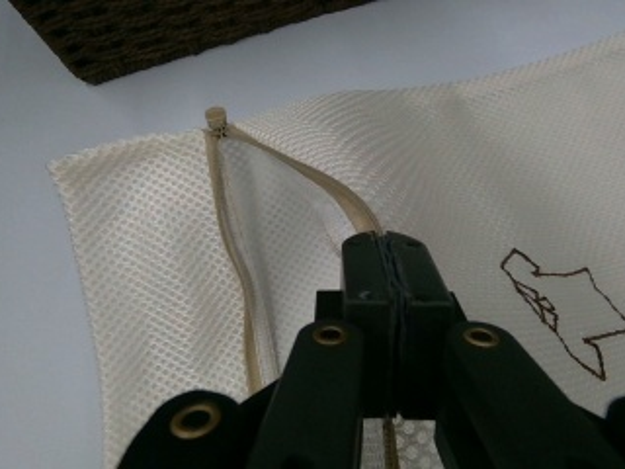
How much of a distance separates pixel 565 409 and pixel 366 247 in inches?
2.36

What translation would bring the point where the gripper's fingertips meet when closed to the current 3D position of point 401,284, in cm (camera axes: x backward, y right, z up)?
(2.7, 0.2, -0.3)

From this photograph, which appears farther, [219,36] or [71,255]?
[219,36]

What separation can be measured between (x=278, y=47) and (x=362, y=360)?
0.30m

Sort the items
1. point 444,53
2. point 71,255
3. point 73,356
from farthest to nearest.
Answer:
point 444,53, point 71,255, point 73,356

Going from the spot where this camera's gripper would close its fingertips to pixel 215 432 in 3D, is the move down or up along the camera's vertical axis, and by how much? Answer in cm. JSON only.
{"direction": "down", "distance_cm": 1.9}

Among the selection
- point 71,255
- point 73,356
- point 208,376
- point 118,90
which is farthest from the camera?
point 118,90

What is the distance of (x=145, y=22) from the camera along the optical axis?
0.29m

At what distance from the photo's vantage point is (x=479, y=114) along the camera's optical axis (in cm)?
25.5

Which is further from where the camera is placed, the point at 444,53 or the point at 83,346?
the point at 444,53

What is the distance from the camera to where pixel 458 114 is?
25.6cm

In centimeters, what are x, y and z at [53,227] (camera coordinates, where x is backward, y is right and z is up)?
(-26.9, -15.8, 0.4)

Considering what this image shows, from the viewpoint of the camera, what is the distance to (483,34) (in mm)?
292

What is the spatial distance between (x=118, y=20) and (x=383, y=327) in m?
0.30

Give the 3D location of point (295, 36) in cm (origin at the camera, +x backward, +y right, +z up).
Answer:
(-31.9, -1.2, 14.9)

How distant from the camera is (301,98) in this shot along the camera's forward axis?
289 millimetres

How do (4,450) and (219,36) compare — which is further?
(219,36)

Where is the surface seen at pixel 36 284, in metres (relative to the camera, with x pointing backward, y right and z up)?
(-0.251, -0.158, -0.029)

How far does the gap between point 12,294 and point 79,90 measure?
6.25 inches

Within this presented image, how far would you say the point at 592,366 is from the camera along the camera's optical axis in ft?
0.60

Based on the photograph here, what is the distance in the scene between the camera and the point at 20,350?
233 millimetres

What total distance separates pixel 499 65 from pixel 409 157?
0.11 m

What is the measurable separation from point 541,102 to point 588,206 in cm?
7.7

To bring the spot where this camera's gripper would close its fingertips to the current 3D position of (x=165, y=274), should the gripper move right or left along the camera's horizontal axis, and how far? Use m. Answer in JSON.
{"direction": "left", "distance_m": 0.084}

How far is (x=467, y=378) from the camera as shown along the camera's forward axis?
0.201 ft

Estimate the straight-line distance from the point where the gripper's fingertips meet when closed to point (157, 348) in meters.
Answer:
0.13

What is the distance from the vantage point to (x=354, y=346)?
69 millimetres
